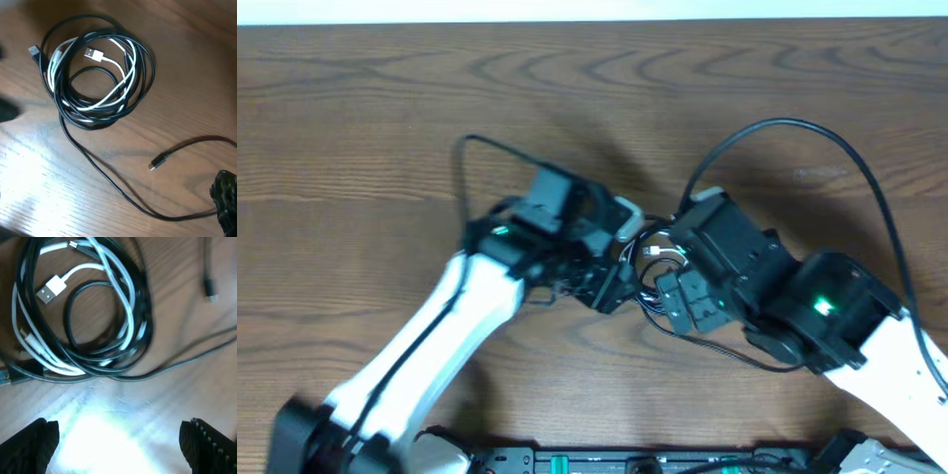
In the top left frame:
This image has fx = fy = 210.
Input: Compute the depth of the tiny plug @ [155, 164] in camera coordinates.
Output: 32.0 centimetres
